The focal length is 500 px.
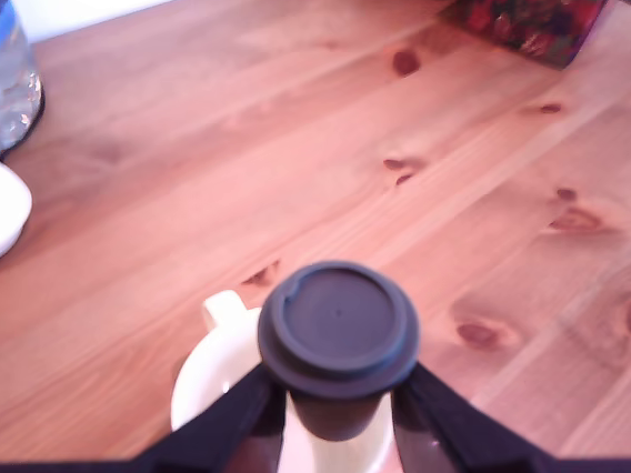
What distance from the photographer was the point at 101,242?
322mm

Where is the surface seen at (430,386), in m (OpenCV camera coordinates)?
(0.023, 0.030, 0.100)

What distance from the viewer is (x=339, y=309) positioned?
0.111m

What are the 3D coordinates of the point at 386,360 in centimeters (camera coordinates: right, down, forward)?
(1.4, 2.5, 10.1)

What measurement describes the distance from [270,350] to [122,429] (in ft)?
0.600

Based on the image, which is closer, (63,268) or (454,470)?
(454,470)

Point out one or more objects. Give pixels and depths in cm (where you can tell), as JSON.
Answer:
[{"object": "mug", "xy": [214, 394]}, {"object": "wooden table", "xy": [489, 147], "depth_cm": 40.7}, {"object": "coffee capsule", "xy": [338, 329], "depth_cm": 10.7}]

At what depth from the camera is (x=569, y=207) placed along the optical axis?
0.369 metres

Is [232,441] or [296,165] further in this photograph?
[296,165]

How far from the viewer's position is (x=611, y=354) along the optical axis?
294 millimetres

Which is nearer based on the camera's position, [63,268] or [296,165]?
[63,268]

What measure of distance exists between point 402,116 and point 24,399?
13.19 inches

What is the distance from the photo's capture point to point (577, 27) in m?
0.453

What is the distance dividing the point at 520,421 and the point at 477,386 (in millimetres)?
27

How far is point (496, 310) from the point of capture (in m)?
0.309

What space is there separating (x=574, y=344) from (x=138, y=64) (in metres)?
0.405

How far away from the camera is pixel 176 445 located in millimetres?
80

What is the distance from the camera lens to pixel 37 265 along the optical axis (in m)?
0.308
